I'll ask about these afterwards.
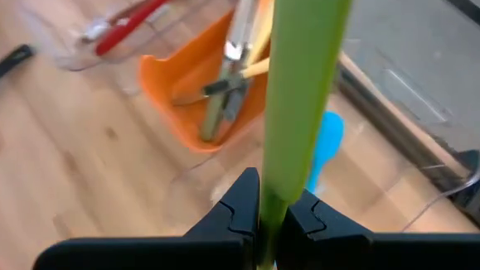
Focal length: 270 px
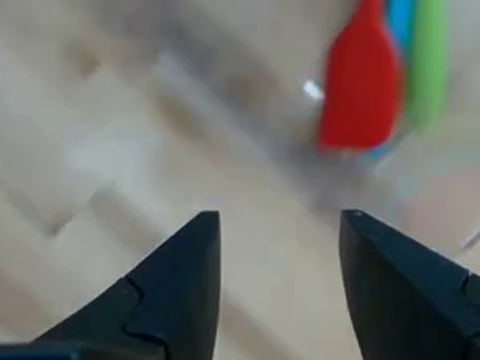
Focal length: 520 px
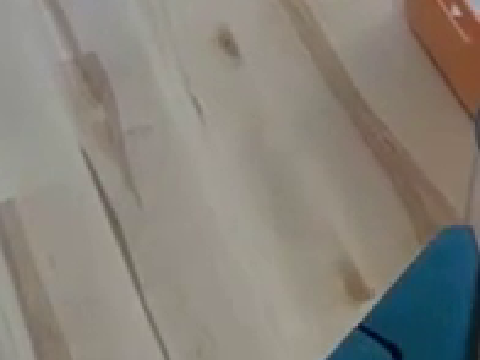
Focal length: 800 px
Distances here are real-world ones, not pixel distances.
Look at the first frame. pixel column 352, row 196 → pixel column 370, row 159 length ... 5.3 cm
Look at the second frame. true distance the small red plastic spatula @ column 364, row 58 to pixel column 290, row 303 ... 13.5 cm
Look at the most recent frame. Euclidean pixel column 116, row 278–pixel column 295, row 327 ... 7.8 cm
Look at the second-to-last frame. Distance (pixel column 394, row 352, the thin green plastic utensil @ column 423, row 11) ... 21.6 cm
